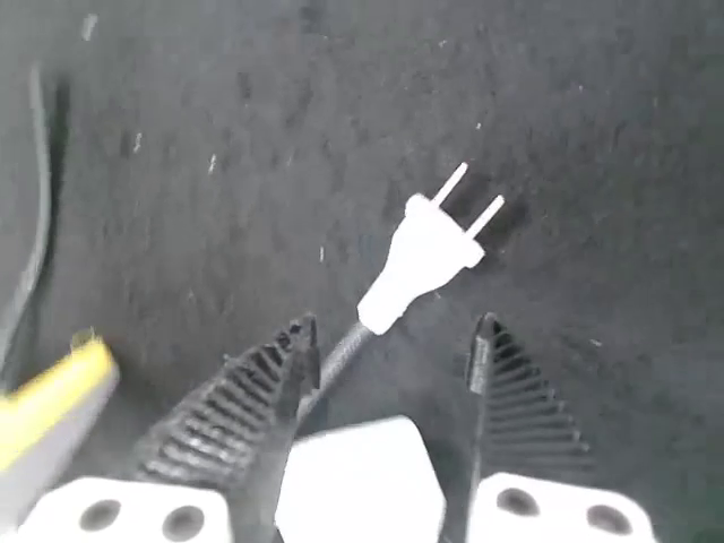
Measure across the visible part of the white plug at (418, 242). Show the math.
True span ~ 2.2 cm
Edges: (403, 221), (447, 281)
Span in pixels = sqrt((447 - 403)**2 + (281 - 221)**2) = 74 px
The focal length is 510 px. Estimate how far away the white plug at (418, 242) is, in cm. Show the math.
Distance from the camera = focal length * true span / span in pixels = 510 * 2.2 / 74 = 15.2 cm
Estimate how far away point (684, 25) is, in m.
0.13
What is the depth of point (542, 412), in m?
0.09
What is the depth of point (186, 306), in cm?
17.6
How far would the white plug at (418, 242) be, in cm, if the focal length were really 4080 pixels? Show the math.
Distance from the camera = focal length * true span / span in pixels = 4080 * 2.2 / 74 = 121.3 cm
